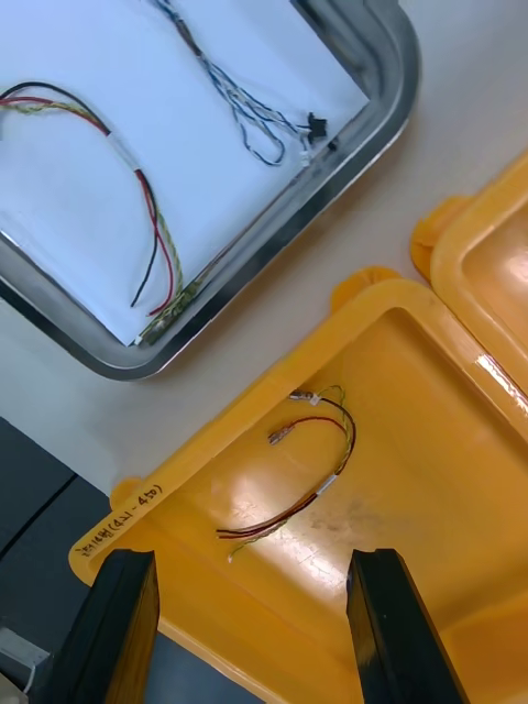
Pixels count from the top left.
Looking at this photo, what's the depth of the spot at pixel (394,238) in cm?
around 26.5cm

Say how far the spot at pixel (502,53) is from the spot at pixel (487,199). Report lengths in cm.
around 9.7cm

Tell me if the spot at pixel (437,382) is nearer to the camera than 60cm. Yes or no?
yes

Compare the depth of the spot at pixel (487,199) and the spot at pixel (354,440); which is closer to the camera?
the spot at pixel (487,199)

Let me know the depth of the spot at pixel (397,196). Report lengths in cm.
around 25.6cm

